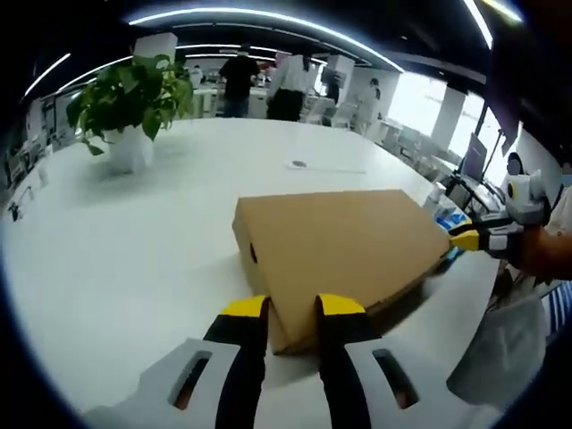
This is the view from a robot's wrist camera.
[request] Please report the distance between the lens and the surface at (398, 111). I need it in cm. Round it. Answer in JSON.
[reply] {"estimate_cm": 406}
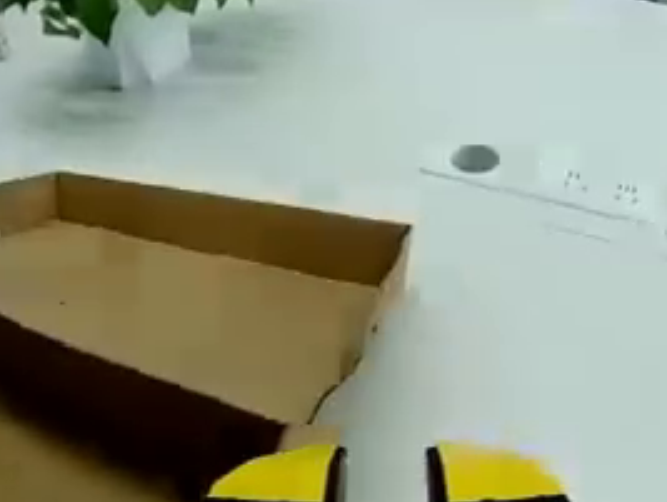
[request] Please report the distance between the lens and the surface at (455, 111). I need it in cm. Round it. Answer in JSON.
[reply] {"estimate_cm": 48}
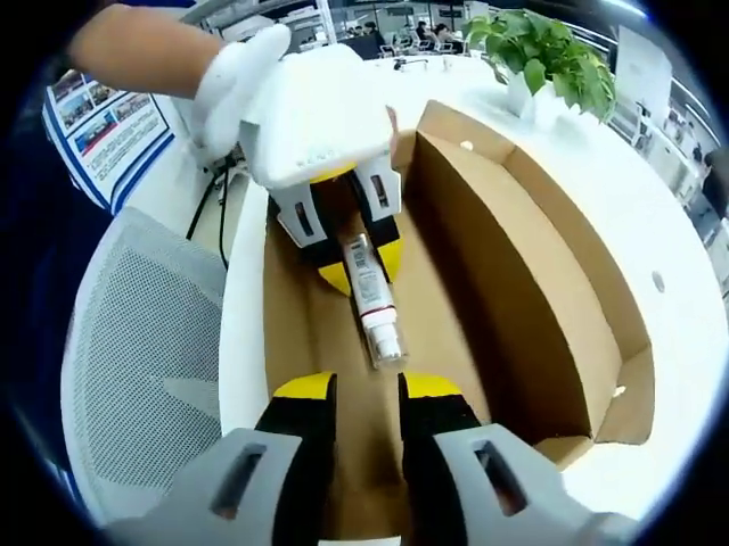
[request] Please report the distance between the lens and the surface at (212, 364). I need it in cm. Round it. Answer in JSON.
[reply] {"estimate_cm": 23}
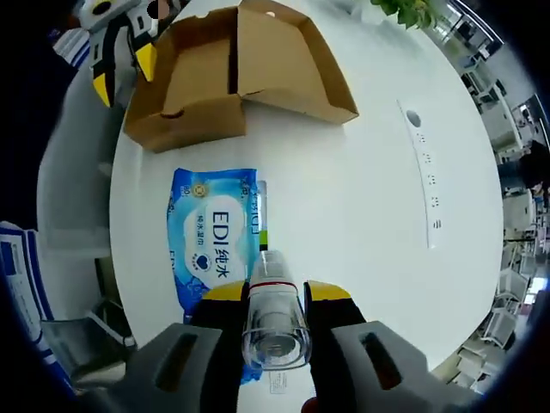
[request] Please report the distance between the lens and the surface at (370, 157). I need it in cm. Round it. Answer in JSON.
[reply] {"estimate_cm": 24}
